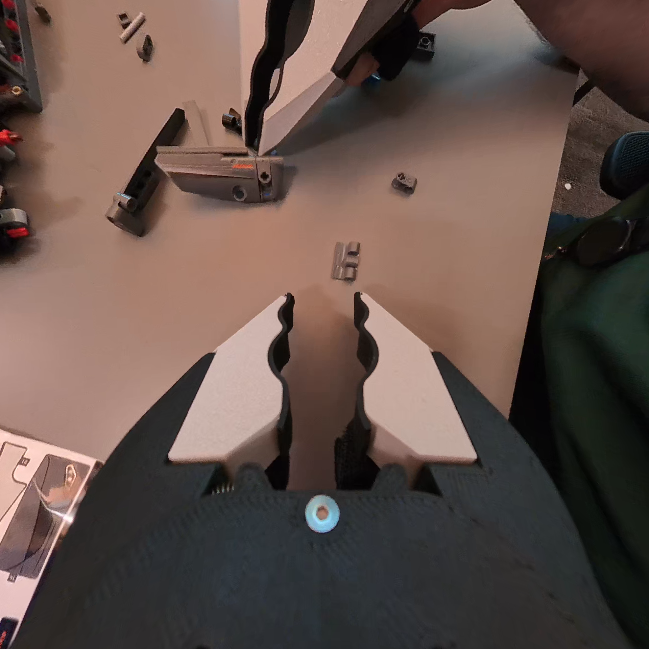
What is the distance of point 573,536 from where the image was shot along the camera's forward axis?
0.05m

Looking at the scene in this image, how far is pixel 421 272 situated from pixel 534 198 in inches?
4.06

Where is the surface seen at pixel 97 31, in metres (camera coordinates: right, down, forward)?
(-0.150, -0.194, 0.180)

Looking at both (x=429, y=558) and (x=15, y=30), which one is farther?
(x=15, y=30)

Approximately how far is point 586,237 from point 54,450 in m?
0.34

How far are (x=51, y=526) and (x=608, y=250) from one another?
34.6cm

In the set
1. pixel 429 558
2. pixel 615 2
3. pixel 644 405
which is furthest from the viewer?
pixel 615 2

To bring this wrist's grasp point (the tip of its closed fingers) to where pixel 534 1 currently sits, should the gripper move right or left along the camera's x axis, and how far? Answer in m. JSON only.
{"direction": "right", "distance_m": 0.138}

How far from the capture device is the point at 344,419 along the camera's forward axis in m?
0.17

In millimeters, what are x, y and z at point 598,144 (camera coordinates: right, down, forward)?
(1087, -715, 1082)

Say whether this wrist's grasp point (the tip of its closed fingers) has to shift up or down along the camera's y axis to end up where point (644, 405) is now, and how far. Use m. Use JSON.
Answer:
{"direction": "down", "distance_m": 0.053}

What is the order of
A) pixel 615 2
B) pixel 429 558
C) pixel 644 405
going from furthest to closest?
1. pixel 615 2
2. pixel 644 405
3. pixel 429 558

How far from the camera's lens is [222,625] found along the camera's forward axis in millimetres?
38

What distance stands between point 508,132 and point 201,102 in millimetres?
217

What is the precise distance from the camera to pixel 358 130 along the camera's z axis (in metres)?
0.19

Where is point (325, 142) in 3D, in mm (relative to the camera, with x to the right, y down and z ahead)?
(0, -124, 185)

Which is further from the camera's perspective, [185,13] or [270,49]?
[185,13]

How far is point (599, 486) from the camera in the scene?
0.14 metres

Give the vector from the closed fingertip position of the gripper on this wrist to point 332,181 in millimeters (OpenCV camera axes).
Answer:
(5, -81, 31)

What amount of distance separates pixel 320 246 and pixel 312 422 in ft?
0.36

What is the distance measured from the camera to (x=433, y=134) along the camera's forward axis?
0.19 m

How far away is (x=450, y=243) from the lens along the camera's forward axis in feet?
0.61

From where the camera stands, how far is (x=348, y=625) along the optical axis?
3.8 centimetres

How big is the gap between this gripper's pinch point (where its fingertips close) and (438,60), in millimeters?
203

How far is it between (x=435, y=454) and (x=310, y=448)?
0.11 m

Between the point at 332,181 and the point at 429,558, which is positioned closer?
the point at 429,558

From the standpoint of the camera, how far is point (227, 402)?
0.246ft
